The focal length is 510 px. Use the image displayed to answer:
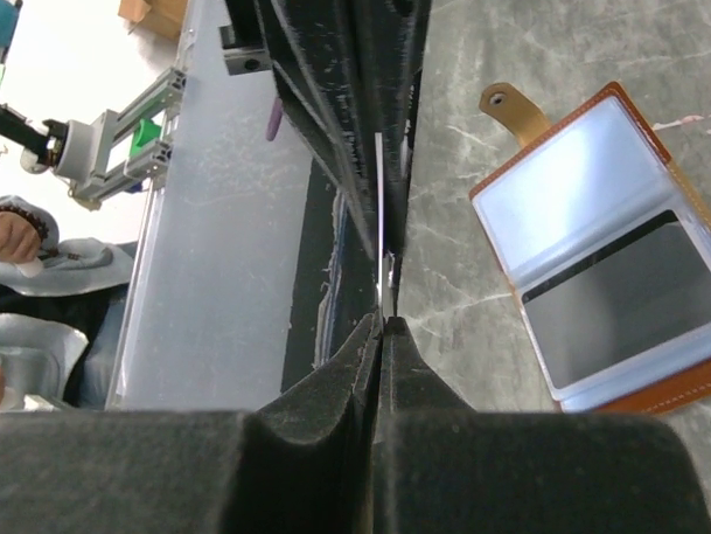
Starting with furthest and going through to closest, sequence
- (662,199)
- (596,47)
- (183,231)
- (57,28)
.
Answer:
(57,28), (183,231), (596,47), (662,199)

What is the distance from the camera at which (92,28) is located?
8.144 ft

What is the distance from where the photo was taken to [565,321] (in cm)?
24.3

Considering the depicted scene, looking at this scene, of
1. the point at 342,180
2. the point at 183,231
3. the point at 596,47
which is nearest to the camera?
the point at 342,180

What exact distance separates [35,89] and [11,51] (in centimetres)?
17.5

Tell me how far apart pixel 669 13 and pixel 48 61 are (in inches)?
107.25

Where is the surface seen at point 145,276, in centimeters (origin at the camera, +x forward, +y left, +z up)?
(75.4, 29.9, -1.3)

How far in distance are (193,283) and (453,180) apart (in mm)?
389

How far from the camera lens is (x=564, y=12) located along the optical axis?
0.964 feet

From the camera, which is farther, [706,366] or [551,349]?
[551,349]

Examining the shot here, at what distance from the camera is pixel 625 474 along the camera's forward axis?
2.9 cm

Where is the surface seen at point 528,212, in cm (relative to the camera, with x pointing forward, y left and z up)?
(27.2, -9.5, 3.0)

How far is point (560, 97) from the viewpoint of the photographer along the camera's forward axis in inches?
11.17

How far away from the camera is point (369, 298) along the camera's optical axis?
0.376 metres

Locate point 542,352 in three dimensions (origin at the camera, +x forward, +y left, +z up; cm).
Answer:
(24.9, -9.5, -4.3)

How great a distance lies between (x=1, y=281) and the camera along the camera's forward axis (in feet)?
3.277

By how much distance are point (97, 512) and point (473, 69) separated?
359mm

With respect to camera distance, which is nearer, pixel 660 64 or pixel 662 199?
pixel 662 199

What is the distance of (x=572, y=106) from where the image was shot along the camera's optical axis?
27.7 cm

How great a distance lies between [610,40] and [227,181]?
0.445 m

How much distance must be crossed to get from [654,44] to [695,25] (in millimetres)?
19

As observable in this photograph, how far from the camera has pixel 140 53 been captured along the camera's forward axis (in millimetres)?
2581

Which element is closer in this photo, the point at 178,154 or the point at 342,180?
the point at 342,180
